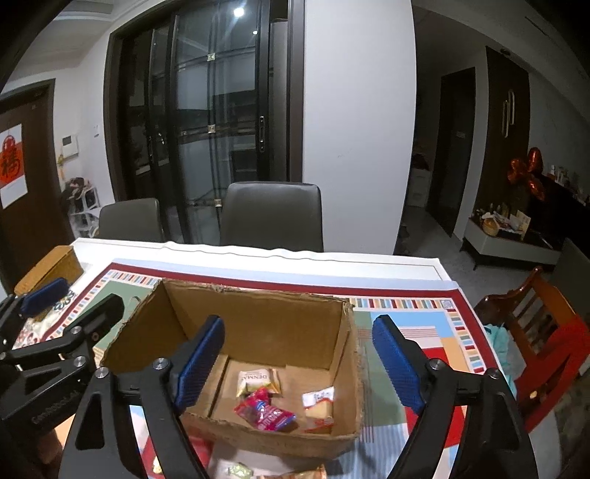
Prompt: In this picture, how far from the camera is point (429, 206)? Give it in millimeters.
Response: 2932 millimeters

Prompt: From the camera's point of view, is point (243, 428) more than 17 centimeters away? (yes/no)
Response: No

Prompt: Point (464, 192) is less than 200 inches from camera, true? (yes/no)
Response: Yes

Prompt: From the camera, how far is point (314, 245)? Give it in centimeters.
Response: 80.4 centimeters

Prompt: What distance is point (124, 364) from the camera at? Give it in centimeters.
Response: 16.5 centimeters

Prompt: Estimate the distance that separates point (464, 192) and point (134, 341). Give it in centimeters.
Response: 281.1 centimeters

